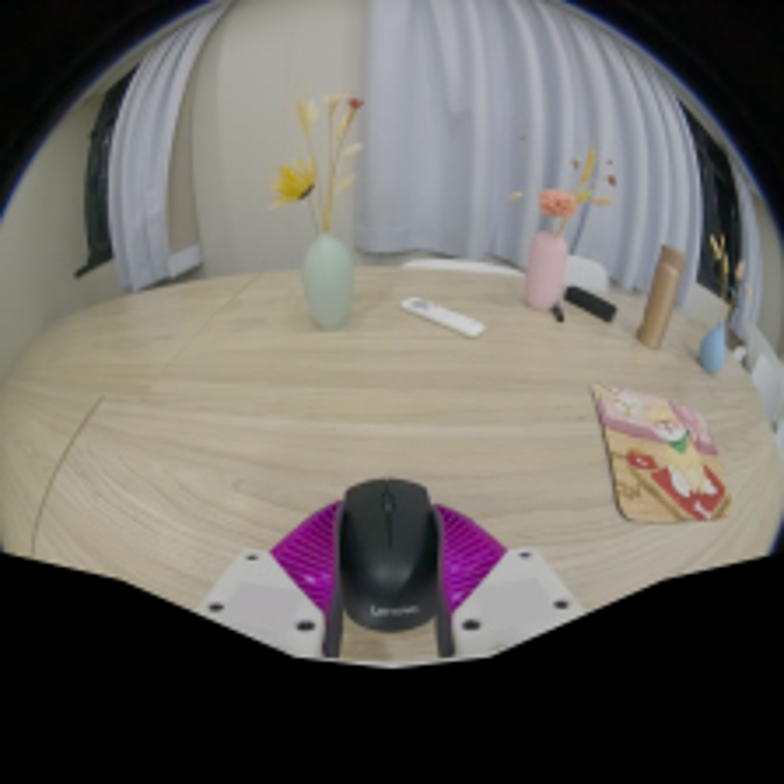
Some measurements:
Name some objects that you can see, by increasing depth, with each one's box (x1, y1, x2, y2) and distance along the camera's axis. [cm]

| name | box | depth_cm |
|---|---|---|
| yellow flower | [273, 161, 315, 206] | 29.1 |
| pink flower | [539, 189, 578, 220] | 36.3 |
| light green vase | [301, 234, 354, 329] | 36.6 |
| pink vase | [525, 231, 567, 312] | 44.3 |
| white remote control | [402, 298, 486, 336] | 47.7 |
| black elongated object | [564, 287, 616, 322] | 54.1 |
| white chair | [564, 256, 609, 290] | 98.8 |

